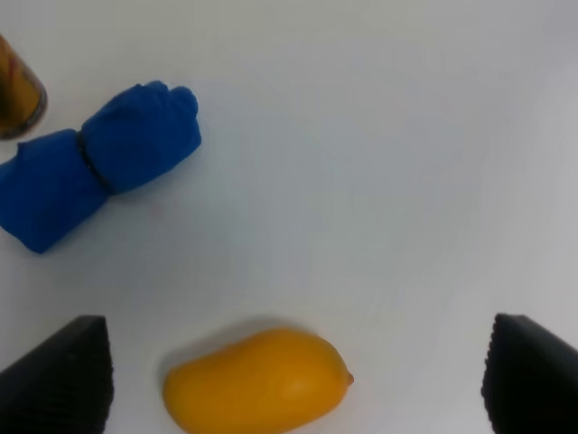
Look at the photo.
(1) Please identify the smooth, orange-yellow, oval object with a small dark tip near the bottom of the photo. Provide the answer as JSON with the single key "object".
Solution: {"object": "mango"}
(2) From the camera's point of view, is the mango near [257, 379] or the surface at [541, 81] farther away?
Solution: The surface at [541, 81]
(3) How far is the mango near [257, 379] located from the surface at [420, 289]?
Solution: Around 14.6 cm
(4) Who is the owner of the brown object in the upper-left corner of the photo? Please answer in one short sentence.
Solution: The owner of the brown object cannot be determined from the photo.
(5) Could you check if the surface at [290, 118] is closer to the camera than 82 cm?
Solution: Yes
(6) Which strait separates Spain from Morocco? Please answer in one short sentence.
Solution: The Strait of Gibraltar separates Spain from Morocco.
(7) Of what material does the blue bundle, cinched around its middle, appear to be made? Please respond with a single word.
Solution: Fabric
